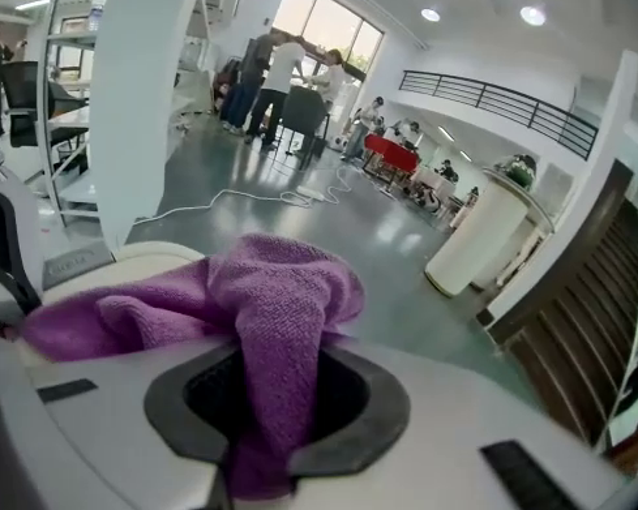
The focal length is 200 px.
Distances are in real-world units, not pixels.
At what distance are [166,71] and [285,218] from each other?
2.893 ft

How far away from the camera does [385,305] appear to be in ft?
2.896

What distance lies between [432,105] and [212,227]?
6934 millimetres

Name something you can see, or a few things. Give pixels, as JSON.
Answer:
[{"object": "purple cloth", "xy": [275, 295]}]

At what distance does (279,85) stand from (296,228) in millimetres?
1989

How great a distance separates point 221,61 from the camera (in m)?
3.055

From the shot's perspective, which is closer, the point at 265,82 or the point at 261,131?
the point at 265,82

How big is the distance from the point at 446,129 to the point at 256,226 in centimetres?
721.9

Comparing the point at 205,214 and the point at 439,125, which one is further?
the point at 439,125

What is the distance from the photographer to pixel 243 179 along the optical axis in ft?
4.164

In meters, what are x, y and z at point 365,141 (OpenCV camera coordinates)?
(0.972, -2.166, 3.462)

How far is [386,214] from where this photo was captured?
202.3 cm

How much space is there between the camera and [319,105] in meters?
1.567

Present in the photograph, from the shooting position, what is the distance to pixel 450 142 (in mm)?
5610

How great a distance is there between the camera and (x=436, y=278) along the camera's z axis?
1195 mm

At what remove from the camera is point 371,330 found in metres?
0.734

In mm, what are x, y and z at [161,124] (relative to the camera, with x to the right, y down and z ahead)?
(-576, -483, 491)
